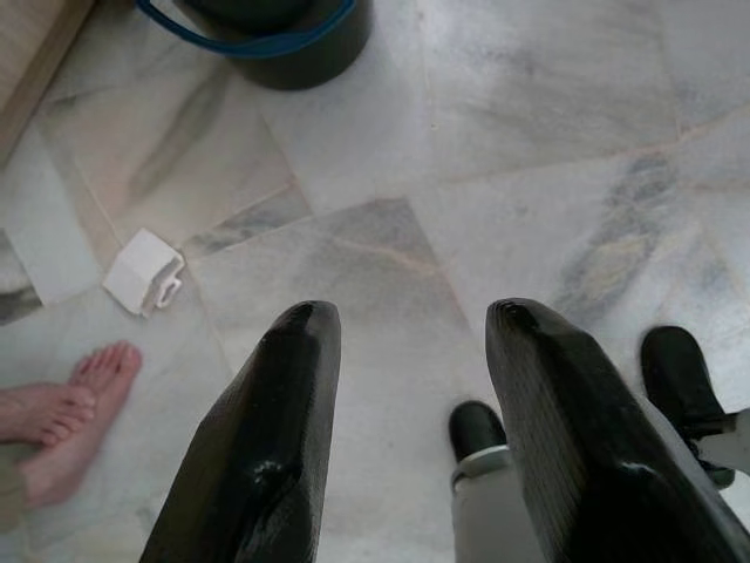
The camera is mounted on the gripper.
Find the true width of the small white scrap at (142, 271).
About 10.4 centimetres.
